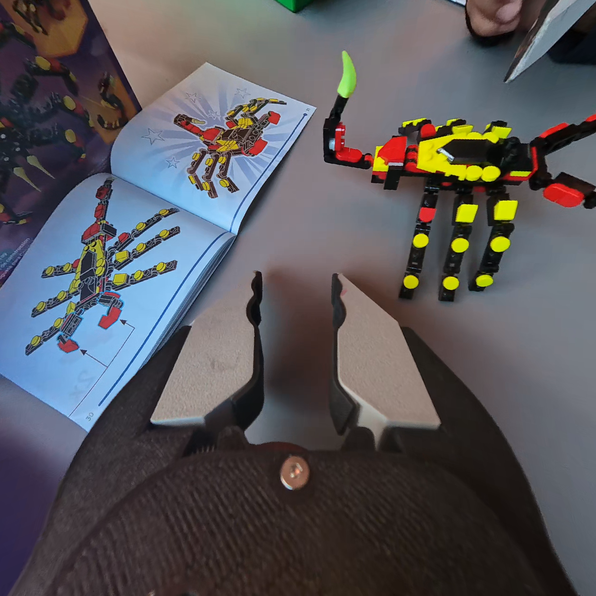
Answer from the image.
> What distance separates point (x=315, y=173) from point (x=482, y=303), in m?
I'd say 0.146m.
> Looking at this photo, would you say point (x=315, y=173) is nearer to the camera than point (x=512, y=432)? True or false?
False.
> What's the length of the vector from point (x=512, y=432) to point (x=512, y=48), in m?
Approximately 0.333m.
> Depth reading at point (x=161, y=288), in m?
0.145m, roughly.
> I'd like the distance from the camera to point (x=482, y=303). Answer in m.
Approximately 0.162m.
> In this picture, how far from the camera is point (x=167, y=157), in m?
Maybe 0.169m.
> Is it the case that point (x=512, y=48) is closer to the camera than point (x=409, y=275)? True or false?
False.
